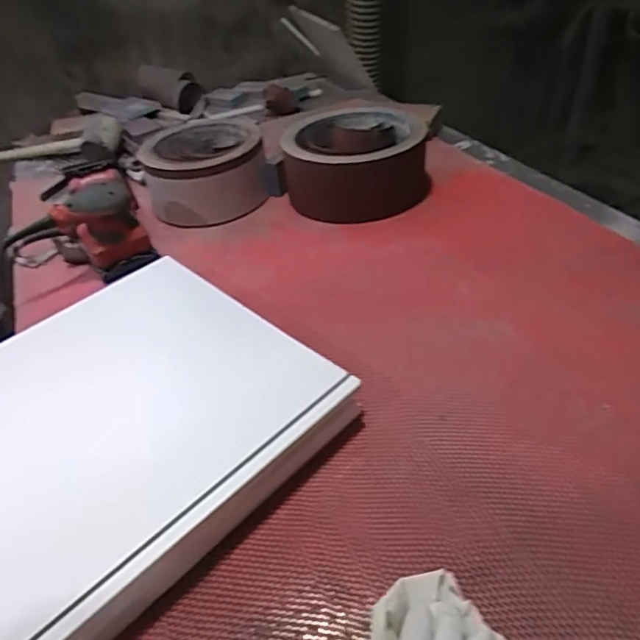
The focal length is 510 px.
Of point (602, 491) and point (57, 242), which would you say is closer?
point (602, 491)

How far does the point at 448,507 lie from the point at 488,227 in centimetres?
48.7

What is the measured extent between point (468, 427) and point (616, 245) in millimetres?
427

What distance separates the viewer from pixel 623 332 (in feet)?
2.159

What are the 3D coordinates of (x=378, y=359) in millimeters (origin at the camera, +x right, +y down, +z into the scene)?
(74, 50, 646)

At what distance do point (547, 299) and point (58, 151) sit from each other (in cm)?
120.0

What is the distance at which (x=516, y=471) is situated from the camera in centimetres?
51.5

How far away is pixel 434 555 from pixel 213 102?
4.441 feet

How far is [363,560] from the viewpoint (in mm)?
471

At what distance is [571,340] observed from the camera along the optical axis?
2.071ft

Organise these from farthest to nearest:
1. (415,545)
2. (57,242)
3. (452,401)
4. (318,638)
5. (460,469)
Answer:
(57,242)
(452,401)
(460,469)
(415,545)
(318,638)

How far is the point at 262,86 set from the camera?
1.481 meters

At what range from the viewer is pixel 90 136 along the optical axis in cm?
118.4

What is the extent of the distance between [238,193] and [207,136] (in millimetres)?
148

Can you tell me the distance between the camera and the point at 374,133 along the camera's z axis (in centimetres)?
93.7

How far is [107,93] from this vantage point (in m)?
1.498

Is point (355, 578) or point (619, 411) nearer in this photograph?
point (355, 578)

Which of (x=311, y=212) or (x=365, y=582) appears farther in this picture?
(x=311, y=212)

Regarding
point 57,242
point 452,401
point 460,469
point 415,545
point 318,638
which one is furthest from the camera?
point 57,242

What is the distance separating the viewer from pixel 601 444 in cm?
52.1

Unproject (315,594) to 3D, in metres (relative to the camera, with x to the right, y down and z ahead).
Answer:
(-0.004, 0.246, 0.458)

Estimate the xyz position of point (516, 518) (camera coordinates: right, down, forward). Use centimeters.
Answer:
(18.4, 18.7, 48.1)

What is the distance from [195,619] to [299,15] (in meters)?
1.512
